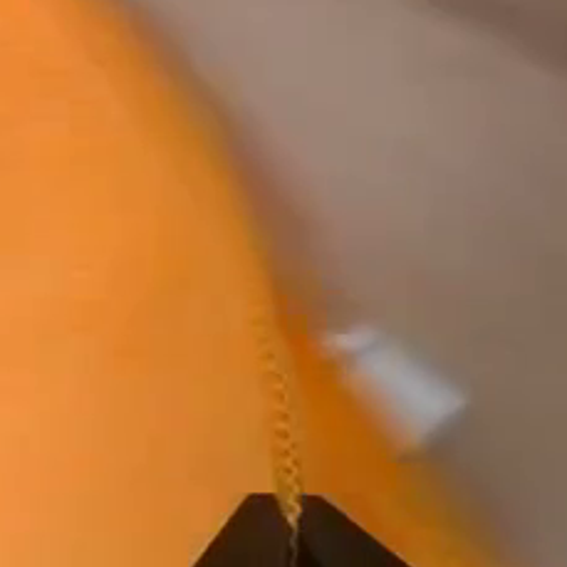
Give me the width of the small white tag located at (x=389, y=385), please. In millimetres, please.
11 mm

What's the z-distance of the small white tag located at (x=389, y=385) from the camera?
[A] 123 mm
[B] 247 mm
[A]

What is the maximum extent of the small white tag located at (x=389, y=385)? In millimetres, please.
23 mm

